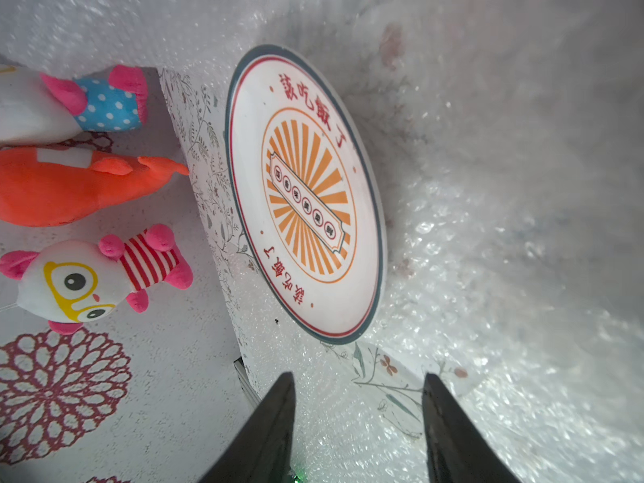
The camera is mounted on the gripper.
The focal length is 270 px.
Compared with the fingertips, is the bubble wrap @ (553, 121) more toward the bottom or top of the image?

The bubble wrap @ (553, 121) is closer to the top edge than the fingertips.

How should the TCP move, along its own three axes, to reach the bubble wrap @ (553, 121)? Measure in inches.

Move the gripper 2 in right, 3 in up and 1 in forward.

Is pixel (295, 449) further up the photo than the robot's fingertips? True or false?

False.

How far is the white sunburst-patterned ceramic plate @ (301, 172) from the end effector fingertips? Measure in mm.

Approximately 132 mm.

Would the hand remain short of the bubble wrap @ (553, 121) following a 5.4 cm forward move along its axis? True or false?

False.

